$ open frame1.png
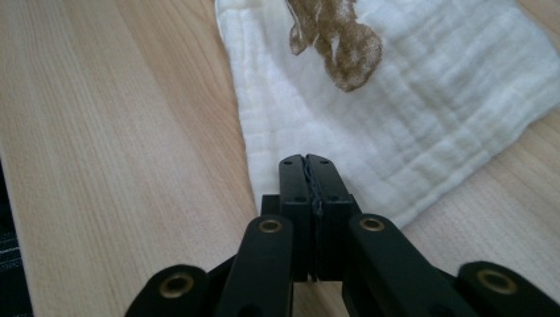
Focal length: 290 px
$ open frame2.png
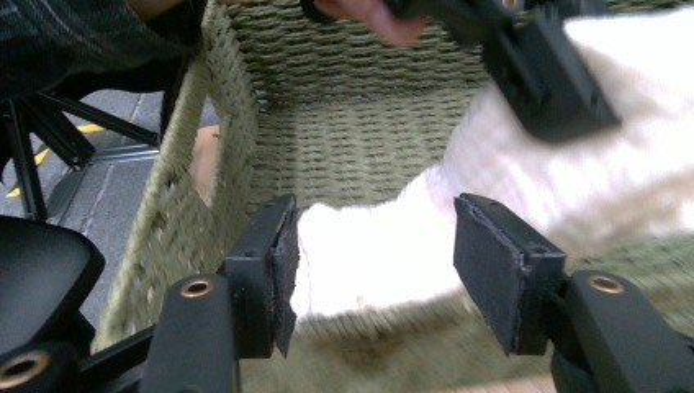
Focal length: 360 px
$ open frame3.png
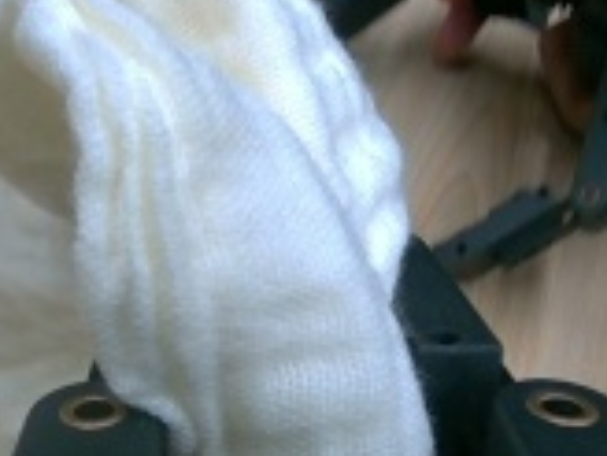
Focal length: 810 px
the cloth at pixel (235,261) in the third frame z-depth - 7.6 cm
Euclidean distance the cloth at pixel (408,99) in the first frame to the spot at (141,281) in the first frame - 12.8 cm
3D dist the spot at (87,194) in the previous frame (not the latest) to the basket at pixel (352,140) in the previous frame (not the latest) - 119.6 cm
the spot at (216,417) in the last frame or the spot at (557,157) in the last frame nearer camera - the spot at (216,417) in the last frame
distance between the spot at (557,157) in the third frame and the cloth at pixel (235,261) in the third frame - 24.6 cm
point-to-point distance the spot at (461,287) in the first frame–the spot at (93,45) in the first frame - 19.2 cm
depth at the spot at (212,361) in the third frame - 7.6 cm
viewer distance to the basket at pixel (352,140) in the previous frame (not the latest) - 31.7 cm
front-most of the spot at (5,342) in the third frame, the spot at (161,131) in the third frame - the spot at (161,131) in the third frame
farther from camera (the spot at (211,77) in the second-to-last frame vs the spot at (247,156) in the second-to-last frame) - the spot at (247,156) in the second-to-last frame
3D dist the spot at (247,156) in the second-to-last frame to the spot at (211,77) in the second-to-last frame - 7.6 cm
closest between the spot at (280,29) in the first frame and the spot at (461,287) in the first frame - the spot at (461,287) in the first frame
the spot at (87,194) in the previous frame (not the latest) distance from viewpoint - 115.5 cm
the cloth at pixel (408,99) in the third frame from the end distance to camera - 11.9 cm
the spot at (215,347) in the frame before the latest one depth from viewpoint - 5.4 cm
